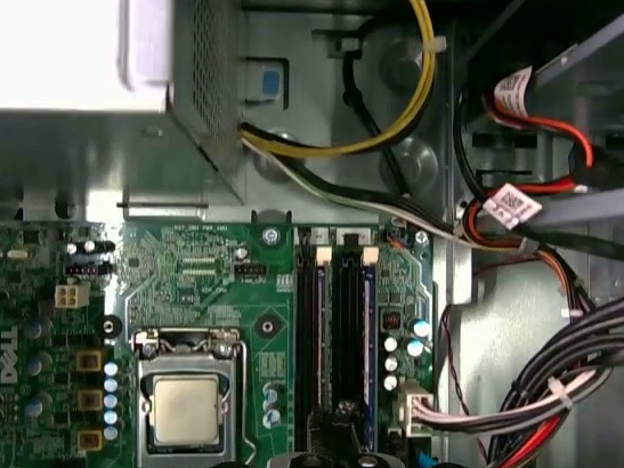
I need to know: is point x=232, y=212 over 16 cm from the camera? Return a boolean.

true

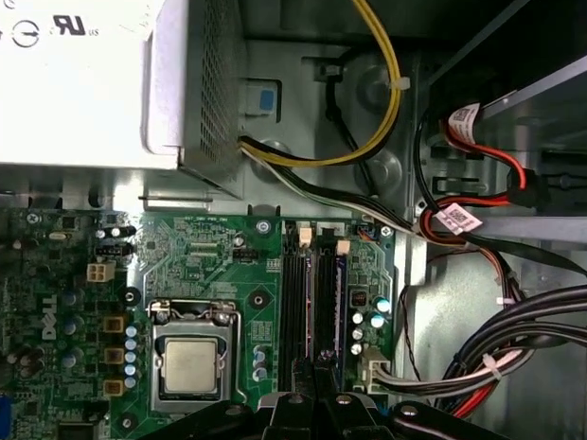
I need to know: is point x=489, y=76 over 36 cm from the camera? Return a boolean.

false

